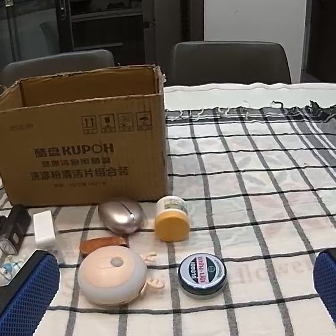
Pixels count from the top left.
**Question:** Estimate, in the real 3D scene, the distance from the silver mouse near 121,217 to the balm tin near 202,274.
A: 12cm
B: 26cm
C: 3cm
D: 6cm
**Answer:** A

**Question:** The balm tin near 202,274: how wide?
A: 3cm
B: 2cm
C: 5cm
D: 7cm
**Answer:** C

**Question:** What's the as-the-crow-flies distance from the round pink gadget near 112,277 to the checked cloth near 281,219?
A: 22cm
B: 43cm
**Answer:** A

